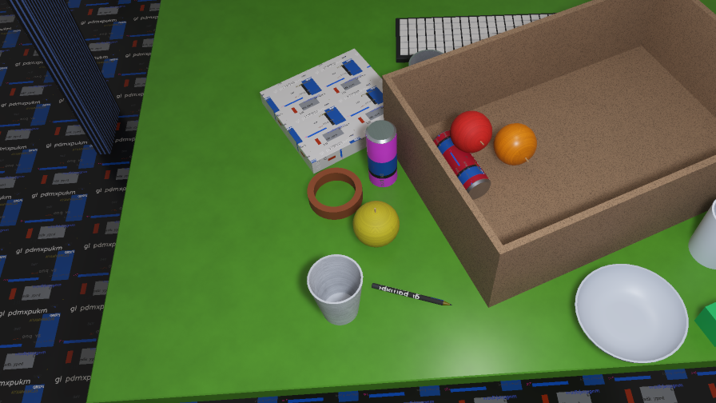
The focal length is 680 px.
* **the surface at column 650, row 101 or the bowl near column 631, row 313 nearer camera:** The bowl near column 631, row 313.
* **the box near column 328, row 109 distance from viewpoint:** 1.33m.
* **camera-to-pen near column 410, row 294 distance:** 1.11m.
* **the surface at column 646, row 21-the can near column 382, row 153 closer to camera:** The can near column 382, row 153.
* **the surface at column 582, row 0 depth from viewpoint:** 1.52m.
* **the surface at column 89, row 152 distance from viewpoint:** 2.45m.
* **straight-line distance the pen near column 410, row 294 to the box near column 328, row 109:** 0.42m.
